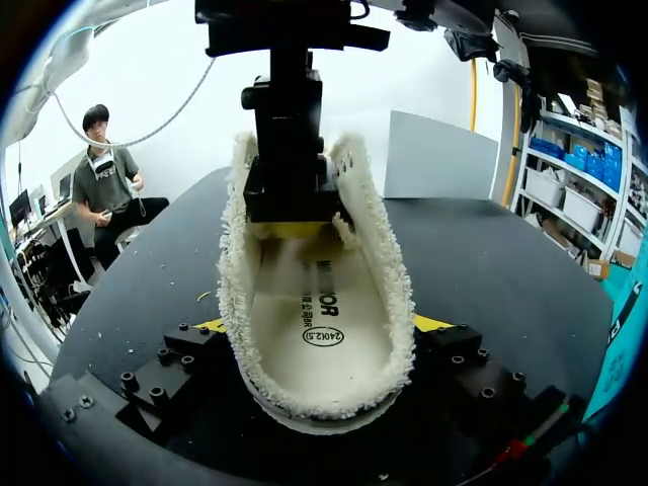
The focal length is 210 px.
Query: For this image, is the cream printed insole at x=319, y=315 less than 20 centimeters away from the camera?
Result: Yes.
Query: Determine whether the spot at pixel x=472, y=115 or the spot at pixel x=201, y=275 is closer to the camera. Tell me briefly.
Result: Should be the spot at pixel x=201, y=275.
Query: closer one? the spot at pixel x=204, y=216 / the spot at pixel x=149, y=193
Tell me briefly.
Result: The spot at pixel x=204, y=216 is nearer the lens.
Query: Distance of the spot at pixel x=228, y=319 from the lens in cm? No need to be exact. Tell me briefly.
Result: It's roughly 7 centimeters from the lens.
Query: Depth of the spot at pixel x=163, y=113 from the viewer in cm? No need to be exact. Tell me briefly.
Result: It's 103 centimeters away.
